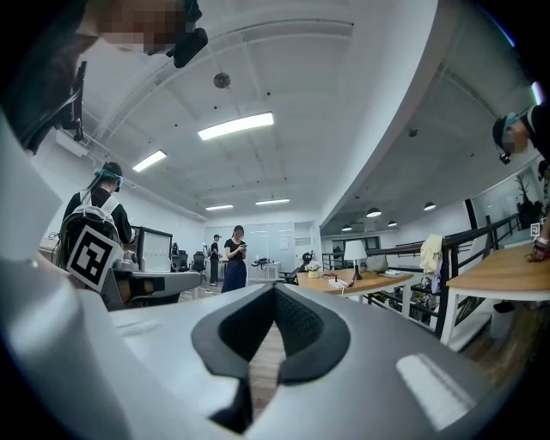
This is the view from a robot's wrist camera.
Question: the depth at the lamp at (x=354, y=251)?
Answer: 103.4 cm

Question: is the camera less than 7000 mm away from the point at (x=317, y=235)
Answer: Yes

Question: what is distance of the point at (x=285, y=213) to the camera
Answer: 543.9 cm

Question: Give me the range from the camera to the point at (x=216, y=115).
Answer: 213.1 cm

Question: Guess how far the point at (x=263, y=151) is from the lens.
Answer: 336.6 cm

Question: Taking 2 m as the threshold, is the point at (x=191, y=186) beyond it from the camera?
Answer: Yes

